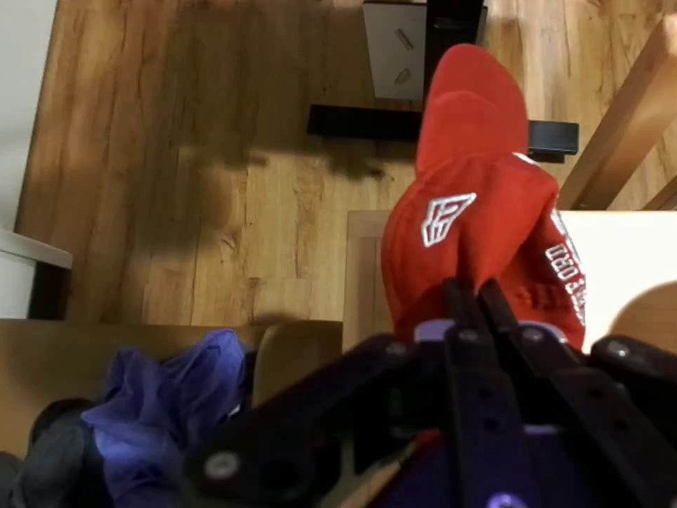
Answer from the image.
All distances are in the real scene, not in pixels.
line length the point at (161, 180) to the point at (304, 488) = 130.5cm
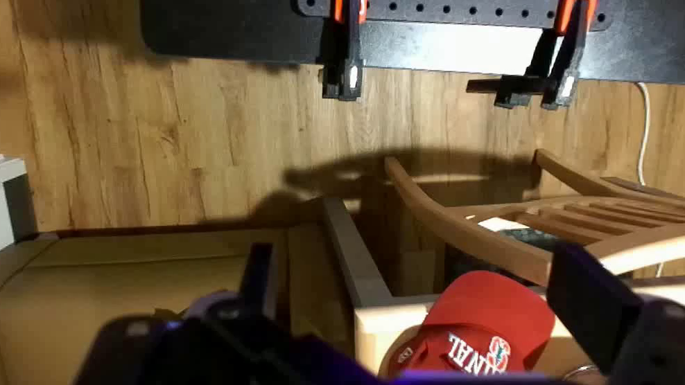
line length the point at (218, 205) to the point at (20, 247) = 48.5cm
